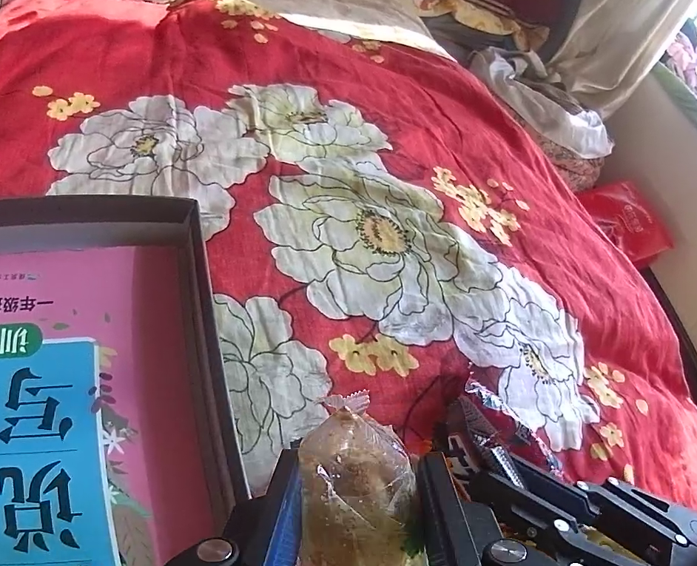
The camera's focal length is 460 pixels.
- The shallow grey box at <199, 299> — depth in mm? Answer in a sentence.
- The camera sees the shallow grey box at <199, 299> at a depth of 227 millimeters.
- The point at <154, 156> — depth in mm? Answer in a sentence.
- The camera sees the point at <154, 156> at a depth of 300 millimeters.
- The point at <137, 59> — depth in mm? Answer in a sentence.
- The camera sees the point at <137, 59> at a depth of 386 millimeters.
